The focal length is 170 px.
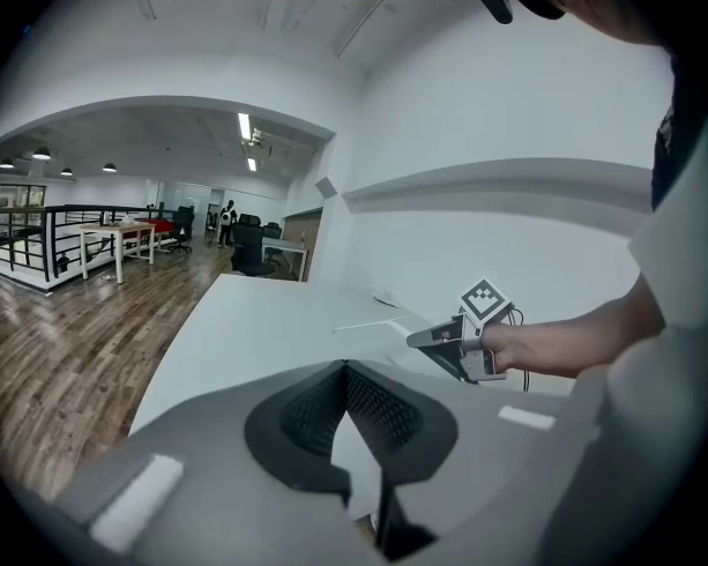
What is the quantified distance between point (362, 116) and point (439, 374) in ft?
7.423

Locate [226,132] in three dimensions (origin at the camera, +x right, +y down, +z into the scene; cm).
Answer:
(-312.5, -374.0, 284.8)

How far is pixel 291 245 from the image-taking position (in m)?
3.011

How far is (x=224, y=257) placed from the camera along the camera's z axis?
3767 mm

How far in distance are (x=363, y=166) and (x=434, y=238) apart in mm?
908

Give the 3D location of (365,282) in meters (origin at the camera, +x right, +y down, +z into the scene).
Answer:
(0.094, -0.004, 1.408)

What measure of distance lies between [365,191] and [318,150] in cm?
263.2

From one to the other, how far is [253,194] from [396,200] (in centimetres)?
515.1

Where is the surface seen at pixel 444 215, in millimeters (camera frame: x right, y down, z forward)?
(487, -361, 847)

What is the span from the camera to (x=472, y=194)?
0.703 m

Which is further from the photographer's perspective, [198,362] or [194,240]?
[194,240]

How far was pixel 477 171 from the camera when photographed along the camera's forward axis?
1.941ft

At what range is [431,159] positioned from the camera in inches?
28.58

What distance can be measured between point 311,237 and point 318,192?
76.7 cm

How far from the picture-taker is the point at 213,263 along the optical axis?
3.053 m

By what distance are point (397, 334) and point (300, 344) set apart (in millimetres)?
379

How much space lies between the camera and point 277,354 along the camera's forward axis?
0.401 m

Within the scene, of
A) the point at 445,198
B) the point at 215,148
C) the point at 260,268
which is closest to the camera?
the point at 445,198

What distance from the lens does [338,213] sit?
165.7cm

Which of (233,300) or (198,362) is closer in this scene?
(198,362)

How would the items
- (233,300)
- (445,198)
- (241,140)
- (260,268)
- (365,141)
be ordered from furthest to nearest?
(241,140), (260,268), (365,141), (445,198), (233,300)

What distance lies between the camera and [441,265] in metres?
0.848

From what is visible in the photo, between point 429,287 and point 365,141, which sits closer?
point 429,287
